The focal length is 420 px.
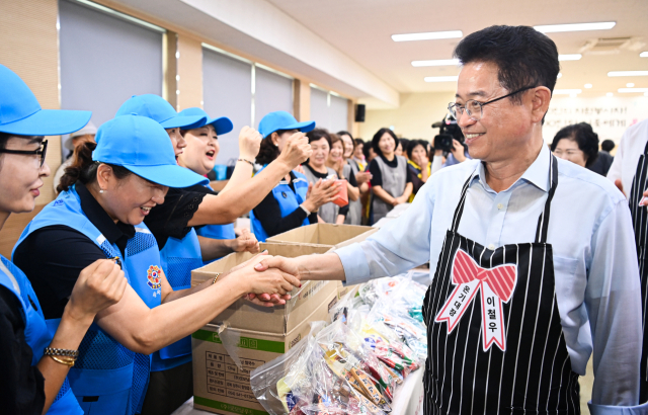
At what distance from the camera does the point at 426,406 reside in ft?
3.89

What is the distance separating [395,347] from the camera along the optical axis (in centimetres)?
138

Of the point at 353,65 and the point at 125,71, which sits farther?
the point at 353,65

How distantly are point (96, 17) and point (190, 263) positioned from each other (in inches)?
153

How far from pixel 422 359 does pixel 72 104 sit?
13.6ft

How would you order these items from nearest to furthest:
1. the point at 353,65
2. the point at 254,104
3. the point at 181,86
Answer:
1. the point at 181,86
2. the point at 254,104
3. the point at 353,65

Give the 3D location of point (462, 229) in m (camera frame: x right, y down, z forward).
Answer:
(0.36, 0.06, 1.09)

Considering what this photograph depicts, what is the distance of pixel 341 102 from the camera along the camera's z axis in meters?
11.9

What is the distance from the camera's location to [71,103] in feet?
13.2

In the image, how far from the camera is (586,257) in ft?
3.16

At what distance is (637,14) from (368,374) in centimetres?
720

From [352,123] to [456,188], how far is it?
469 inches

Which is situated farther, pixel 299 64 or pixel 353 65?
pixel 353 65

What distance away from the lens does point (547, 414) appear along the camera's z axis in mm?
977

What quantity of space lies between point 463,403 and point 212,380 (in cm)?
69

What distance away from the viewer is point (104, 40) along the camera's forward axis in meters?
4.40

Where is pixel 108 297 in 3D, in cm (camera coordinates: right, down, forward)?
(-46, 19, 88)

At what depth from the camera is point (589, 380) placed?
2.81m

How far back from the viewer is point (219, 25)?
201 inches

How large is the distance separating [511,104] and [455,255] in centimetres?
40

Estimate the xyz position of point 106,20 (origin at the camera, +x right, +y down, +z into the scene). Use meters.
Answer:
(-2.30, -1.98, 4.39)

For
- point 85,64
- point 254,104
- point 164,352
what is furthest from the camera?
point 254,104

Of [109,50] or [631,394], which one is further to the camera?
[109,50]
